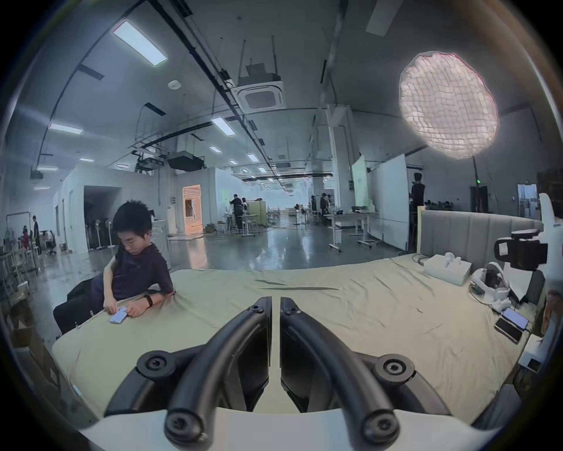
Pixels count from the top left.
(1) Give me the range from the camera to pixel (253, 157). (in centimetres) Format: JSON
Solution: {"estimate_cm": 729.6}
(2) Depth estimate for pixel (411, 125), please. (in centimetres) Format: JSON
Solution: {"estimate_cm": 93.0}
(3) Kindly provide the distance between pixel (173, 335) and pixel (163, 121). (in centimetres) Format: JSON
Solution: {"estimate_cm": 639.9}
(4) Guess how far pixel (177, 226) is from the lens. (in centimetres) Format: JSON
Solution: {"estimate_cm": 679.8}
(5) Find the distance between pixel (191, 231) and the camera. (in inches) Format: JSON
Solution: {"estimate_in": 273.0}
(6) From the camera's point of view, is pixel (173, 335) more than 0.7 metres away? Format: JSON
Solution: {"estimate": false}
